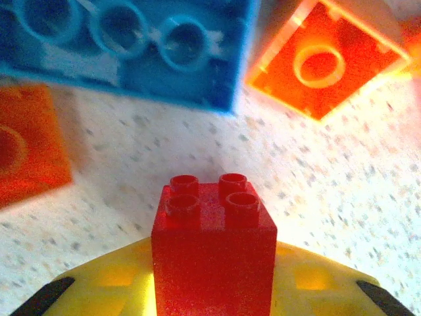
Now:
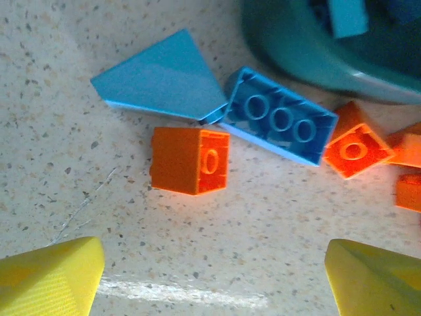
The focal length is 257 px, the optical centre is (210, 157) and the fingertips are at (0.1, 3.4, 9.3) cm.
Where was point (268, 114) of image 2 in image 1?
[86, 23]
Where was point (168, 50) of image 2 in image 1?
out of view
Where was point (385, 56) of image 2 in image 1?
out of view
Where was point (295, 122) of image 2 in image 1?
[154, 28]
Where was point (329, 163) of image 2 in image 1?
[278, 100]
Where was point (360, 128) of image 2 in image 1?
[320, 10]
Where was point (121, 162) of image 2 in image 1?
out of view
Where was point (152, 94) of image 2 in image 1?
out of view
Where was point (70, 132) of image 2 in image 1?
out of view
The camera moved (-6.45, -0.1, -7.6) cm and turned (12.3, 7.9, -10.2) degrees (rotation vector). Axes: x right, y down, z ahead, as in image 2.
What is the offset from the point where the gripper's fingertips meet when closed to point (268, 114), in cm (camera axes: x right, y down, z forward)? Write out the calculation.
Same point in image 1: (86, 23)
Lens distortion: small
With the camera's turn undone = (86, 23) rotated by (-12.3, -7.9, 10.2) degrees = (75, 59)
Disparity in x = 75 - 268 = -193 px
Pixels from centre = 75 - 210 = -135 px
Depth = (focal length · move right - pixels from centre · move ahead) / disparity = (257 · (-6.45) - (-135) · (-7.6)) / (-193) = (-1657.65 - 1026) / (-193) = -2683.65 / (-193) = 13.9 cm
Right of the camera = (x - centre x) · depth / focal length = (268 - 210) · 13.9 / 257 = 3.1 cm
Down from the camera = (y - centre y) · depth / focal length = (114 - 157) · 13.9 / 257 = -2.3 cm
Offset = (right, down, depth) - fingertips = (3.1, -2.3, 13.9) - (0.1, 3.4, 9.3) = (3.0, -5.7, 4.6) cm
Would closing now pinch that exact spot? no
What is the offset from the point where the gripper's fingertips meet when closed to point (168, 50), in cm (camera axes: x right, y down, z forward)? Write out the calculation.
Same point in image 1: out of view, so can't triangulate
Estimated depth ≈ 11.1 cm
Right of the camera = (x - centre x) · depth / focal length = (168 - 210) · 11.1 / 257 = -1.8 cm
Down from the camera = (y - centre y) · depth / focal length = (50 - 157) · 11.1 / 257 = -4.6 cm
Offset = (right, down, depth) - fingertips = (-1.8, -4.6, 11.1) - (0.1, 3.4, 9.3) = (-1.9, -8.0, 1.8) cm
Would closing now pinch that exact spot? no
